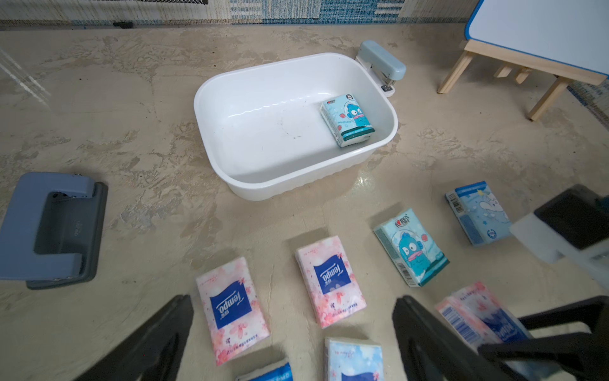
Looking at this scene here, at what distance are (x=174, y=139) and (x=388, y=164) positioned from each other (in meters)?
0.312

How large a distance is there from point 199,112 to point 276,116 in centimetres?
12.0

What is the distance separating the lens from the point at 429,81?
16.45 inches

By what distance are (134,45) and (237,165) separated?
0.958ft

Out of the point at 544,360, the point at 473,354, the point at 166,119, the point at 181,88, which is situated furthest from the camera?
the point at 181,88

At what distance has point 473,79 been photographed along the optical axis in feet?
1.434

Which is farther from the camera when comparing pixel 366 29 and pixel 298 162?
pixel 366 29

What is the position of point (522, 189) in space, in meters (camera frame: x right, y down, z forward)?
(0.358, 0.007, 0.334)

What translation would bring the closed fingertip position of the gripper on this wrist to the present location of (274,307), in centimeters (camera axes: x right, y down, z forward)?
(-2.2, 7.3, 13.3)

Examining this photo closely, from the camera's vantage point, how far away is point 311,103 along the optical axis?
352 millimetres

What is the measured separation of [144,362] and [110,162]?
290mm

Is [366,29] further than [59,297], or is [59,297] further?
[366,29]

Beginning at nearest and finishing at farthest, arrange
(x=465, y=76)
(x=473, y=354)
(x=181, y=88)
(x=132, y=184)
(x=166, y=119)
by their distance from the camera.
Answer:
(x=473, y=354) < (x=132, y=184) < (x=166, y=119) < (x=181, y=88) < (x=465, y=76)

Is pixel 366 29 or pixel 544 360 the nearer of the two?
pixel 544 360

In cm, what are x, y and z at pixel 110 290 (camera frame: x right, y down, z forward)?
(-18.8, 10.2, 21.8)

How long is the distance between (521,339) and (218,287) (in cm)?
26.1

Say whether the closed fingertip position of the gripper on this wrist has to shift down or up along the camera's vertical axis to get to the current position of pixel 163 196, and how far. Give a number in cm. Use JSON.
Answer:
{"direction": "up", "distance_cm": 3.6}

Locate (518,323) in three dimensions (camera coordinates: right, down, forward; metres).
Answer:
(0.193, 0.112, 0.184)

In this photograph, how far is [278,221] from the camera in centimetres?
26.8

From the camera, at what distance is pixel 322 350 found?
0.713 feet

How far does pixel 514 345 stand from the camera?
164 mm

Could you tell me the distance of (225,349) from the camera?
7.25 inches

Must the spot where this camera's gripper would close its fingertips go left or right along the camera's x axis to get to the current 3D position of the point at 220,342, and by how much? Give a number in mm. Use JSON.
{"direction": "left", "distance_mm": 65}

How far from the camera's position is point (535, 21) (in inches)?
12.28

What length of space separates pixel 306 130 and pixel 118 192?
0.842 ft

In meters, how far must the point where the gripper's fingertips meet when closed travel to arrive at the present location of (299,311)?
0.155

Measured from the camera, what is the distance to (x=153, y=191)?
266 mm
